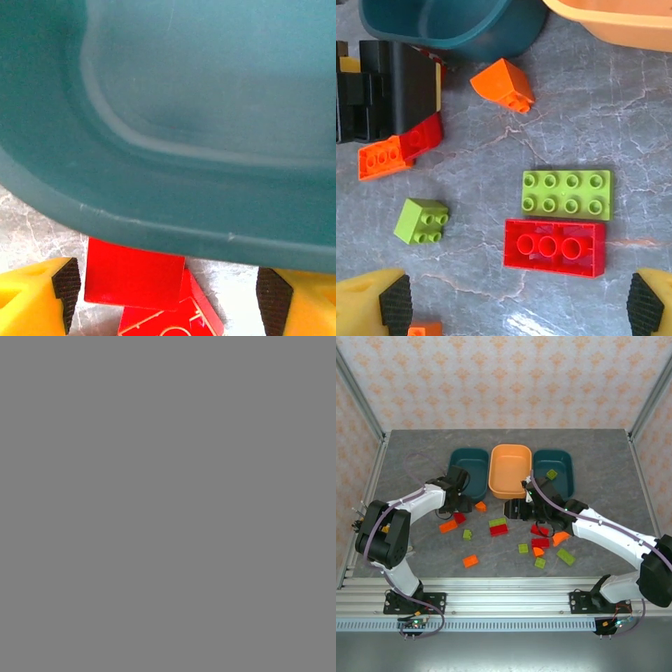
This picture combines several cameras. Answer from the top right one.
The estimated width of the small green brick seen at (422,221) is 1.5 inches.
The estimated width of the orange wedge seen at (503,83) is 1.7 inches.
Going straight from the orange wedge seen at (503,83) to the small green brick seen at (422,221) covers 4.8 inches.
